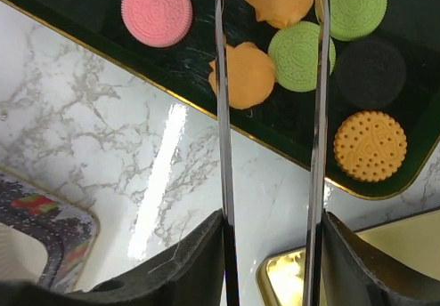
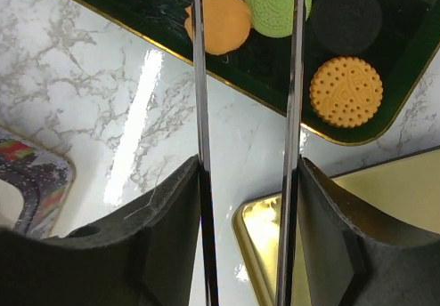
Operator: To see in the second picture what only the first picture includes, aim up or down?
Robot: up
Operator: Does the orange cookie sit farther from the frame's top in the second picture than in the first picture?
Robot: no
